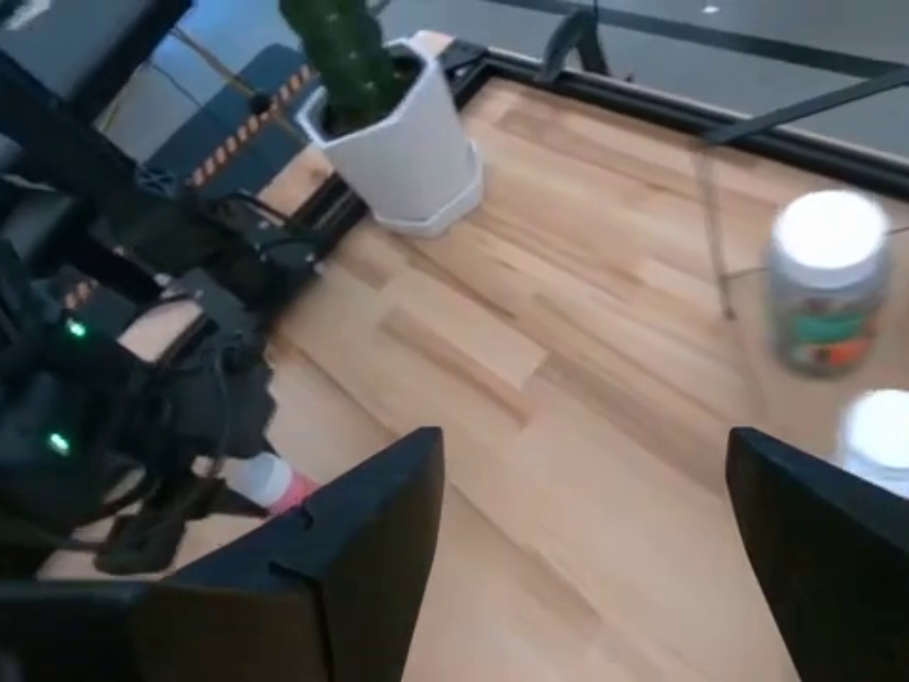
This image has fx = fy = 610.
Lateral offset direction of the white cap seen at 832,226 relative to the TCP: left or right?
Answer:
right
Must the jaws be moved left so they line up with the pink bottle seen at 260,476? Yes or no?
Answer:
yes
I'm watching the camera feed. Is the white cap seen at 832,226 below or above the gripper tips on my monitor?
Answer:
above
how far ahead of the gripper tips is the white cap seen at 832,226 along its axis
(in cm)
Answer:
around 21.1cm
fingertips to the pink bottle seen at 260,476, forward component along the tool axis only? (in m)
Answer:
around 0.297m
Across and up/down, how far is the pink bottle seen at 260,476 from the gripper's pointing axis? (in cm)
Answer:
21.6cm to the left / 19.4cm down
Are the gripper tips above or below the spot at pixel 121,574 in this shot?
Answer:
above
